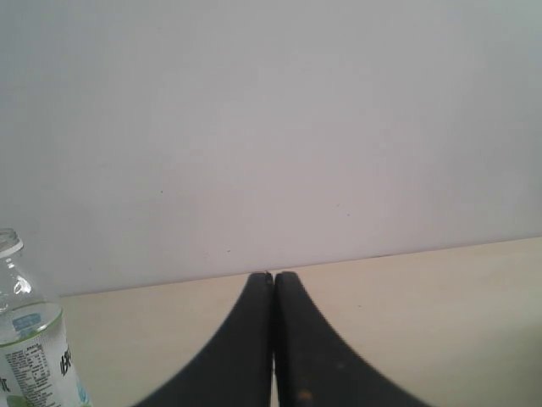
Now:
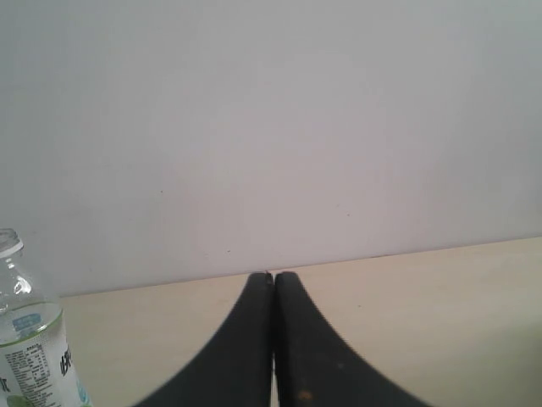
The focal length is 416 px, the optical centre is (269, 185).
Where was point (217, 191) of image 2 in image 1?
[217, 190]
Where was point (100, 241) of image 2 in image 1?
[100, 240]
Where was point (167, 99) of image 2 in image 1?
[167, 99]
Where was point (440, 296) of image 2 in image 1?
[441, 296]
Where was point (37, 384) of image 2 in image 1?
[37, 384]
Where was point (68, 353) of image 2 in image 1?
[68, 353]
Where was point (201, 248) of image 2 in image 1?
[202, 248]
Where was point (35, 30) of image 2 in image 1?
[35, 29]
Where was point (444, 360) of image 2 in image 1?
[444, 361]
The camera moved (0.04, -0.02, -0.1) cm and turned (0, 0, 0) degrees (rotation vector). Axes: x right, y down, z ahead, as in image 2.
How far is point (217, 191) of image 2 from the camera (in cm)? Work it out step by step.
Same point in image 1: (217, 190)
Lens distortion: small
With the camera's turn undone = (217, 190) rotated by (0, 0, 0) degrees = (217, 190)
Parallax in y = 190 - 191 = -1 px, too small to triangulate
Depth ≈ 68.9 cm
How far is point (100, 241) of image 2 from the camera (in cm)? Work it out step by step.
Same point in image 1: (100, 240)
Lens distortion: small
With the camera's turn undone = (100, 240) rotated by (0, 0, 0) degrees = (100, 240)
Parallax in y = 240 - 241 = -1 px, too small to triangulate
Depth ≈ 71.0 cm
